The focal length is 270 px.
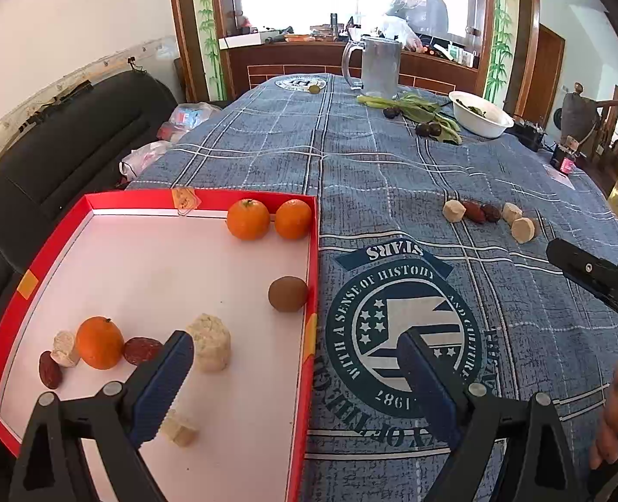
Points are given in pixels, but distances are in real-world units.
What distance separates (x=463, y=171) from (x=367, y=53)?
0.309 meters

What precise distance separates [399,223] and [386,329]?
0.351 ft

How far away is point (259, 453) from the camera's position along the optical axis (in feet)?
0.360

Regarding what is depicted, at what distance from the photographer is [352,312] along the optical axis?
0.586 feet

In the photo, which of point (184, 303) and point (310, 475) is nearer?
point (310, 475)

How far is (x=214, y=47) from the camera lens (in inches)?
42.36

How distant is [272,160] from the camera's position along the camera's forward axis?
30.9 centimetres

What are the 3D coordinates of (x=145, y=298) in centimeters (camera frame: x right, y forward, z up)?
(-12.2, 17.0, -3.5)

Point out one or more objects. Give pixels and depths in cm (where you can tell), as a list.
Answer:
- red tray (311, 278): 17.2 cm
- black sofa (57, 148)
- brown kiwi (287, 293): 16.4 cm

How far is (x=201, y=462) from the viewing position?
0.331 feet

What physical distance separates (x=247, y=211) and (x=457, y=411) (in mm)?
187

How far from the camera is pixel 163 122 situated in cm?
97.8

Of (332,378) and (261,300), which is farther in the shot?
(261,300)

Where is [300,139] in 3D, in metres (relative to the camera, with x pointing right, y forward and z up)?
(-0.010, 0.348, 0.155)

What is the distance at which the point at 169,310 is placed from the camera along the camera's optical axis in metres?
0.166

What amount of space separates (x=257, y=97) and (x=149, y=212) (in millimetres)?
385

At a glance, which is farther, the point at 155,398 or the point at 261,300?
the point at 261,300

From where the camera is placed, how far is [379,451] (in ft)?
0.375
